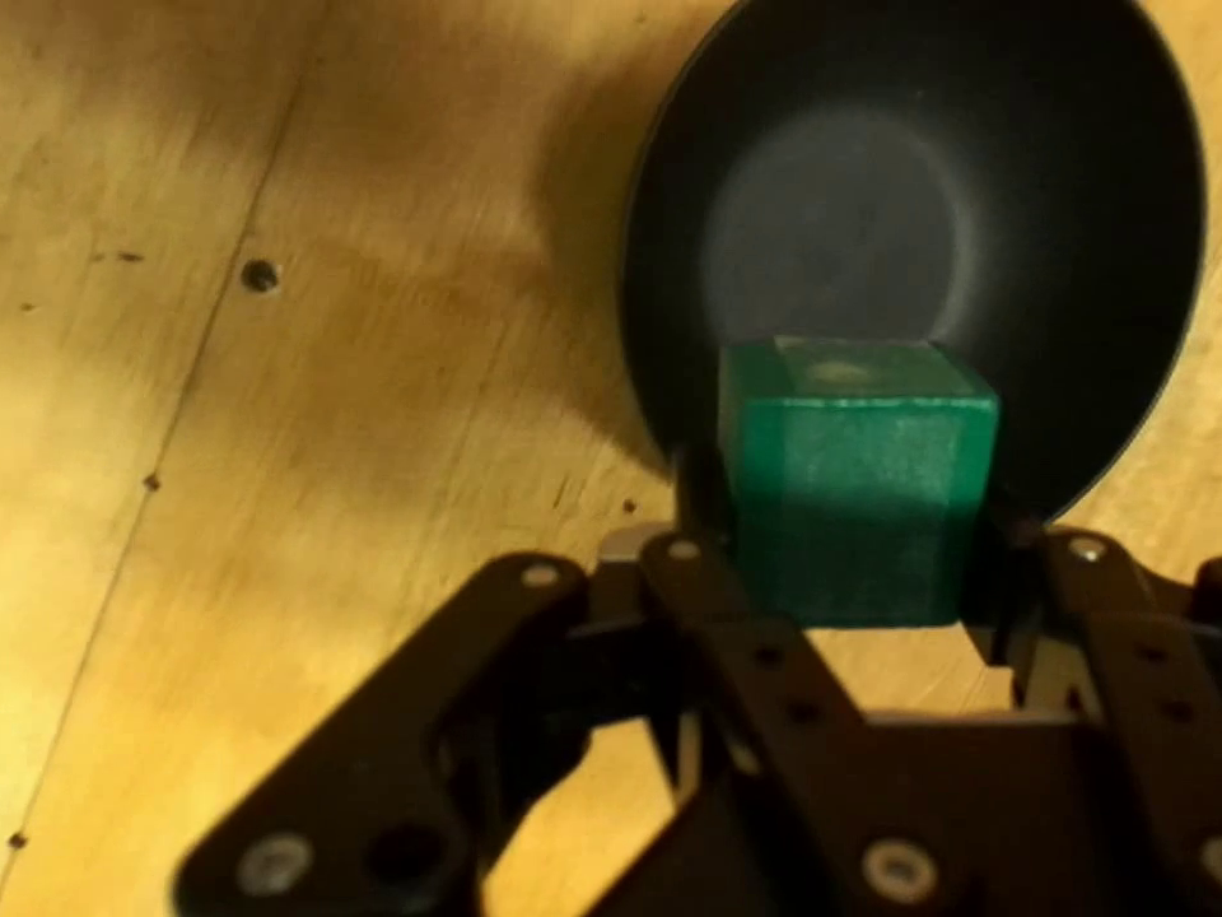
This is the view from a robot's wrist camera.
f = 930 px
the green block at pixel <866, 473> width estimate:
4 centimeters
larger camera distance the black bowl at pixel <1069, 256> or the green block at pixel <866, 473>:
the black bowl
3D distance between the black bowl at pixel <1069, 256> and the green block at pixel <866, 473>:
20 centimeters
